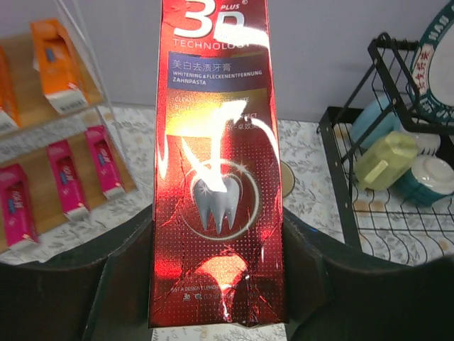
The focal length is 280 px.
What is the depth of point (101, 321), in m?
0.069
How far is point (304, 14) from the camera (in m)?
0.504
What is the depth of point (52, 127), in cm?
63.2
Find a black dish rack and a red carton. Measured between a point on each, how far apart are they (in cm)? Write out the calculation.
Black dish rack: pixel (384, 225), depth ≈ 56.6 cm
Red carton: pixel (218, 266), depth ≈ 10.5 cm
Gap in the image plane ≈ 34.3 cm
Depth gap = 56.6 − 10.5 = 46.1 cm
Straight-line distance = √(gap in the image plane² + depth gap²) = √(34.3² + 46.1²) = 57.5 cm
